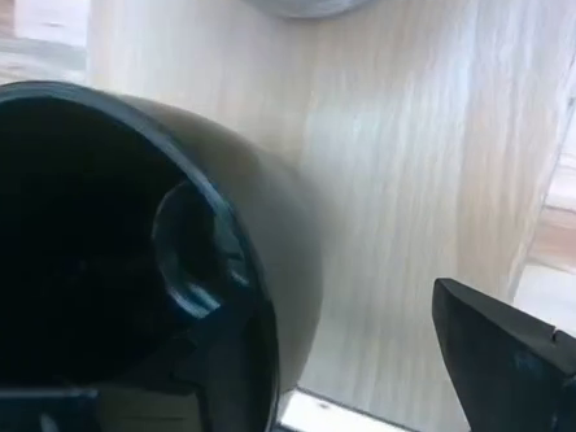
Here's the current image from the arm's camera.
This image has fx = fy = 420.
> Range to the surface at (413, 414)? Round it. Tell me briefly.
Maybe 16 cm.
> Estimate depth: the surface at (286, 62). Round it. Tell me briefly.
Its depth is about 16 cm.
> How far away does the surface at (321, 212) sit from the point where this was shot? Round it. Tell me briefly.
The surface at (321, 212) sits about 16 cm away.
